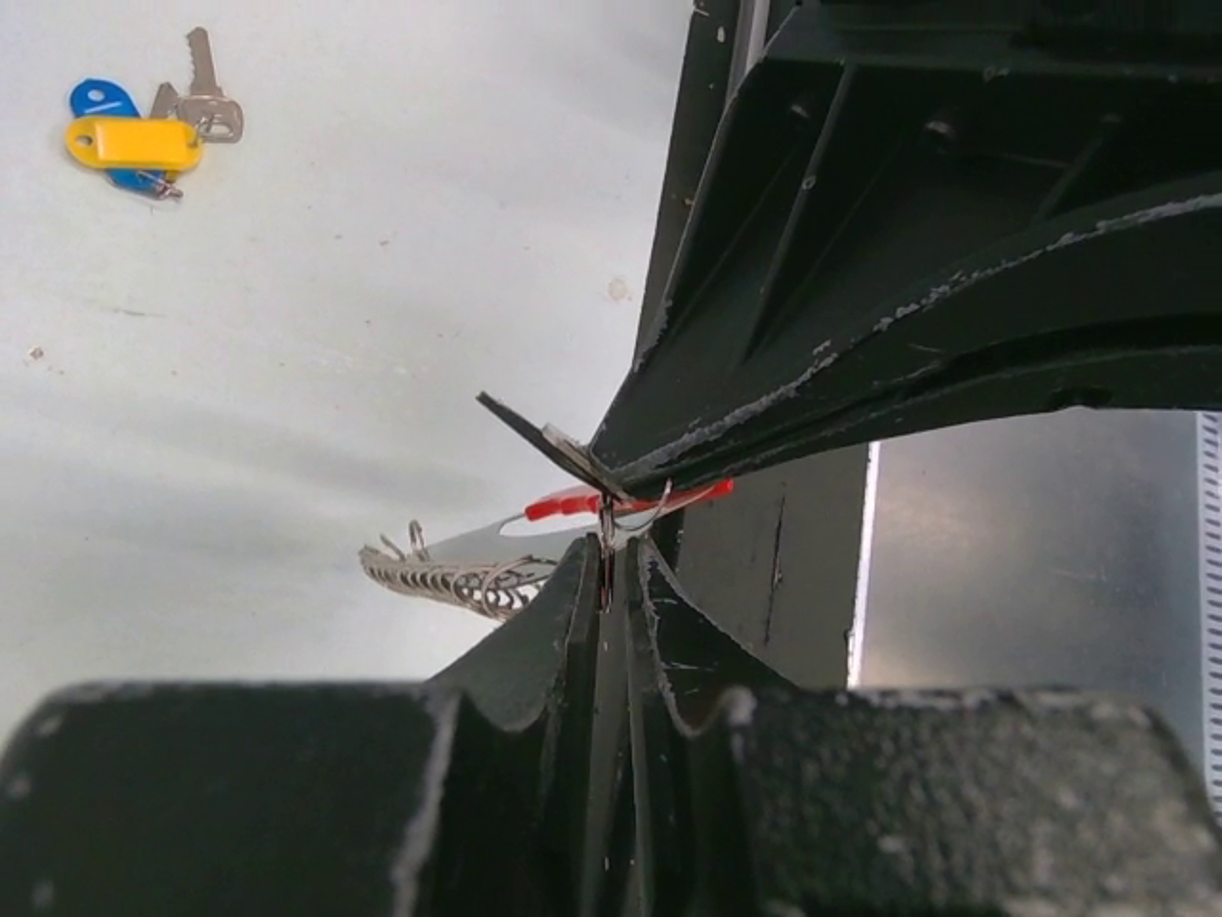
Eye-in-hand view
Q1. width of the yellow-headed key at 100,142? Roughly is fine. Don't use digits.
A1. Twenty millimetres.

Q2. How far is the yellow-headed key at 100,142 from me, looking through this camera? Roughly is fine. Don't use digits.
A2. Three hundred two millimetres.

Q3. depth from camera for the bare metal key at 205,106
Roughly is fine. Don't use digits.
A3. Three hundred twenty-six millimetres.

